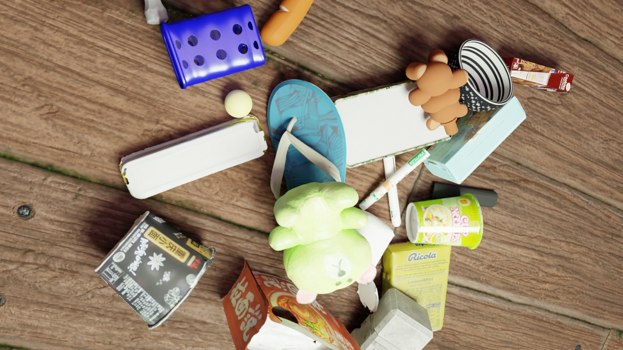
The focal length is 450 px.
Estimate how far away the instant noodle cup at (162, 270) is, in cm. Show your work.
Edges: (214, 249), (148, 327)
True span ≈ 14.2 cm
Apparent span = √((214 - 148)² + (327 - 249)²) = 102 px
Distance = focal length × true span / apparent span = 450 × 14.2 / 102 = 62.6 cm
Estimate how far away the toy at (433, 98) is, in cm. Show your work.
Edges: (435, 49), (435, 129)
True span ≈ 12.5 cm
Apparent span = 129 - 49 = 80 px
Distance = focal length × true span / apparent span = 450 × 12.5 / 80 = 70.3 cm
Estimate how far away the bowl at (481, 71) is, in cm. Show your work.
Edges: (469, 39), (491, 109)
True span ≈ 12.4 cm
Apparent span = √((491 - 469)² + (109 - 39)²) = 73 px
Distance = focal length × true span / apparent span = 450 × 12.4 / 73 = 76.4 cm
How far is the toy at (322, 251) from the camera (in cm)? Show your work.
Edges: (301, 185), (338, 289)
True span ≈ 16.2 cm
Apparent span = √((338 - 301)² + (289 - 185)²) = 110 px
Distance = focal length × true span / apparent span = 450 × 16.2 / 110 = 66.3 cm
